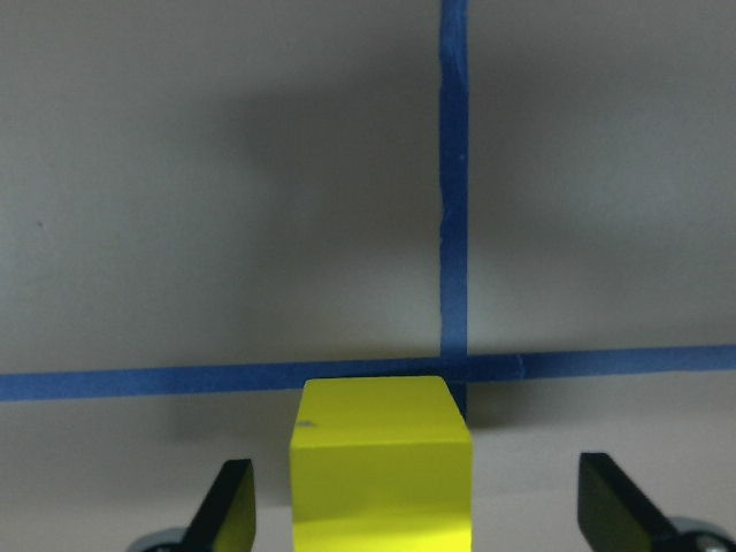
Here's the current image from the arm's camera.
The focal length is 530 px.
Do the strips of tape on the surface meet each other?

Yes, they do

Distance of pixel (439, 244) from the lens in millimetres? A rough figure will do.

184 mm

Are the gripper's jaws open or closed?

Open

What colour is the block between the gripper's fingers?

The block is bright yellow.

